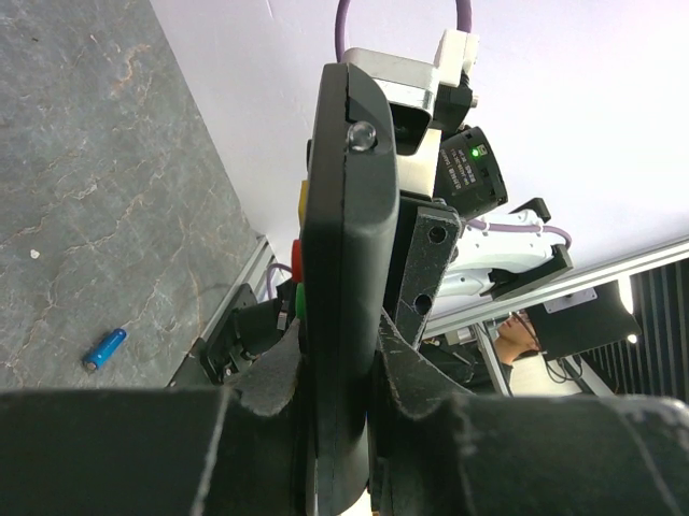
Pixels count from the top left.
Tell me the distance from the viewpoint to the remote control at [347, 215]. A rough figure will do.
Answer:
6 cm
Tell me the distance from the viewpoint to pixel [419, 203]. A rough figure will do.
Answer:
17 cm
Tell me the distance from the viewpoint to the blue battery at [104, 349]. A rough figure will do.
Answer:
31 cm
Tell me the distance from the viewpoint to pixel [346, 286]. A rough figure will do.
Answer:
6 cm
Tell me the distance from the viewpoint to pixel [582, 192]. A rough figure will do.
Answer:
79 cm
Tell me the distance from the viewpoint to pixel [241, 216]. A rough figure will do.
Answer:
73 cm
